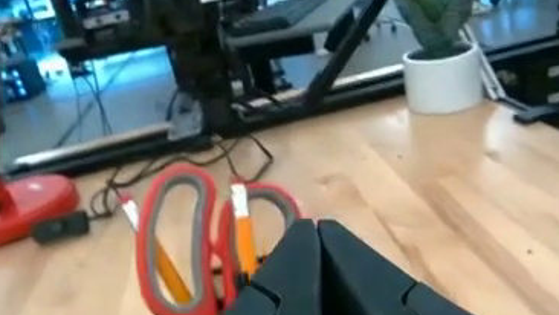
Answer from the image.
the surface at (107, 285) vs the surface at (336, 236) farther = surface at (107, 285)
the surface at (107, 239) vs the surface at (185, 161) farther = surface at (185, 161)
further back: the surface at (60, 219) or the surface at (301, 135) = surface at (301, 135)
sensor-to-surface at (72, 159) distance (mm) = 770
